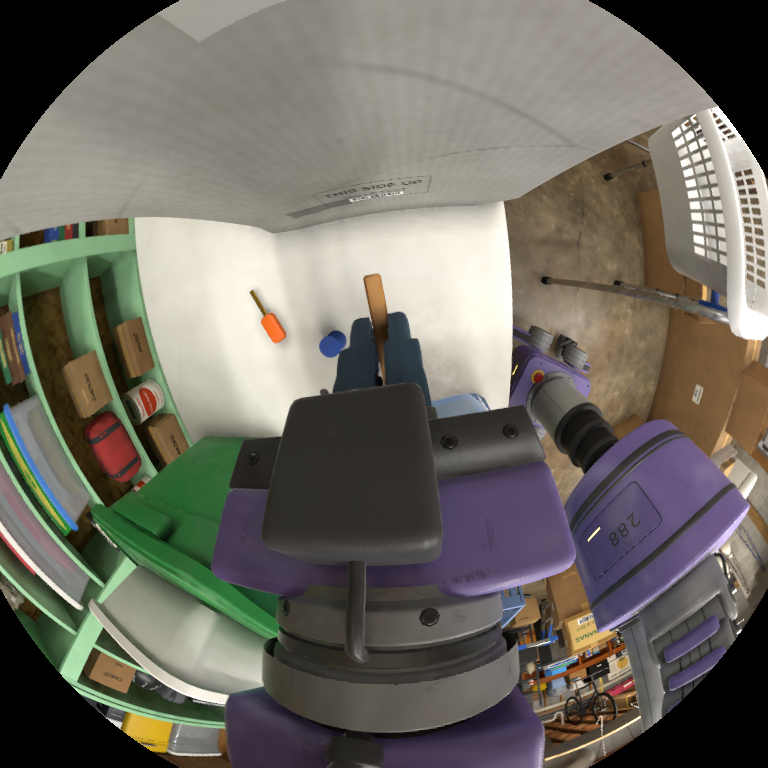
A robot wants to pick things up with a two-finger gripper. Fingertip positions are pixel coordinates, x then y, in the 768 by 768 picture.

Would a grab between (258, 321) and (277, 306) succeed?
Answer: Yes

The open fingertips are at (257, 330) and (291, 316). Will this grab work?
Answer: Yes

